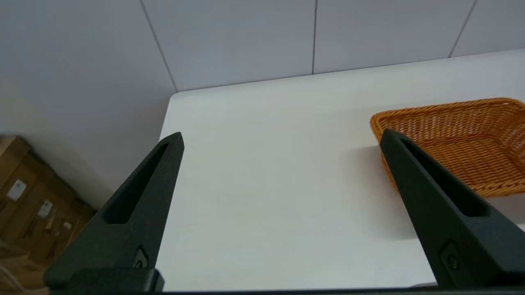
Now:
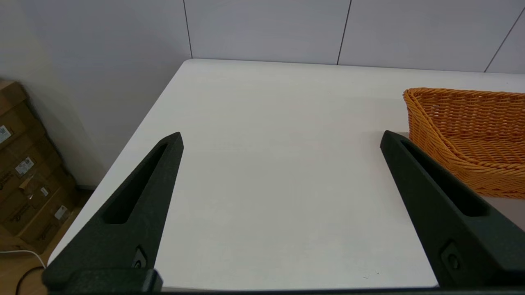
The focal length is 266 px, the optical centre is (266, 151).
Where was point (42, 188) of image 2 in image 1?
[64, 223]
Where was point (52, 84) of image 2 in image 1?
[51, 133]
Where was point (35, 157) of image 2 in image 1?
[52, 198]
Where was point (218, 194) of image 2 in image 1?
[228, 240]
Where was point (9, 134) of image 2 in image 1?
[24, 186]
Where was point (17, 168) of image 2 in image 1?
[39, 212]
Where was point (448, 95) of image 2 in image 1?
[409, 114]
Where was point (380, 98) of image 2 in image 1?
[354, 110]
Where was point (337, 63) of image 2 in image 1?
[312, 72]
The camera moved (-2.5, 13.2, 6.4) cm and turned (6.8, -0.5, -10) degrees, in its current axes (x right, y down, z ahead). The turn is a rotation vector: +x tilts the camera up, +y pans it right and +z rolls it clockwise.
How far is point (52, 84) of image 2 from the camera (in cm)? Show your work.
Same point in image 1: (51, 133)
Lens distortion: small
Corrected for the turn = (51, 133) rotated by (-6.8, 0.5, 10) degrees = (60, 128)
Disparity in y = 128 − 84 = 44 px
Pixels from centre = 128 − 151 = -23 px
Depth = (focal length × move down − pixels from centre × move ahead) ÷ disparity = (266 × 13.2 − (-23) × 6.4) ÷ 44 = (3511.2 − (-147.2)) ÷ 44 = 3658.4 ÷ 44 = 83.1 cm
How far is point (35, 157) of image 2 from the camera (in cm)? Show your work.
Same point in image 1: (52, 198)
Lens distortion: small
Corrected for the turn = (52, 198) rotated by (-6.8, 0.5, 10) degrees = (44, 192)
Disparity in y = 192 − 157 = 35 px
Pixels from centre = 192 − 151 = 41 px
Depth = (focal length × move down − pixels from centre × move ahead) ÷ disparity = (266 × 13.2 − 41 × 6.4) ÷ 35 = (3511.2 − 262.4) ÷ 35 = 3248.8 ÷ 35 = 92.8 cm
